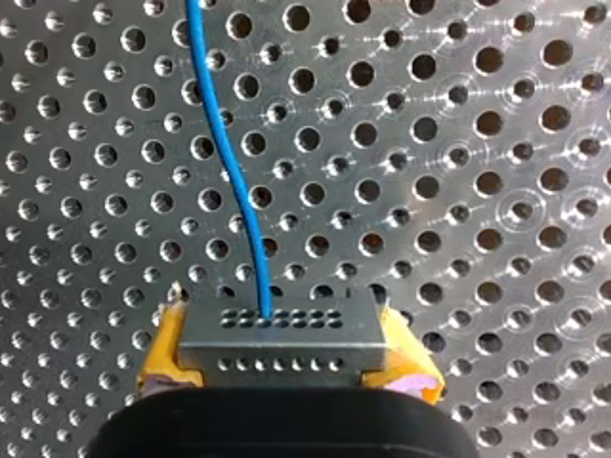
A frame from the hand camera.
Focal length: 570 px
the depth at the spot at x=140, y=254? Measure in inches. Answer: 9 inches, roughly.
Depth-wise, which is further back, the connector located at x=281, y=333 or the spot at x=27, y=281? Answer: The spot at x=27, y=281 sits farther back.
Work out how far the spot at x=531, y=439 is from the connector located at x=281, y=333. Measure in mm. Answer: It's about 155 millimetres.
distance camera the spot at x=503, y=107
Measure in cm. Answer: 19 centimetres from the camera.
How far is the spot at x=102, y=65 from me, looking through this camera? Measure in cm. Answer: Around 21 centimetres.
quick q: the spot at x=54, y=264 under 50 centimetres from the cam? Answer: Yes.
